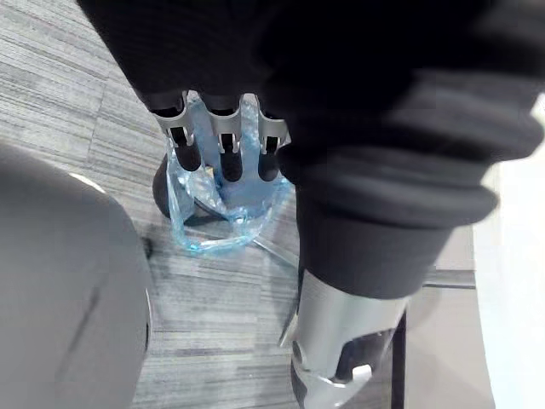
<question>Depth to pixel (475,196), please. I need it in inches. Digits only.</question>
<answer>2.0</answer>
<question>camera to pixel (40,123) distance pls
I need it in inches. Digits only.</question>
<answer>19.9</answer>
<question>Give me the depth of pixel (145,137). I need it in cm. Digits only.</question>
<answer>60.9</answer>
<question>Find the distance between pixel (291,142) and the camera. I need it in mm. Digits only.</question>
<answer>66</answer>
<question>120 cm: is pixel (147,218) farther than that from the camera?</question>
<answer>no</answer>
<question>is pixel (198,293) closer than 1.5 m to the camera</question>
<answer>yes</answer>
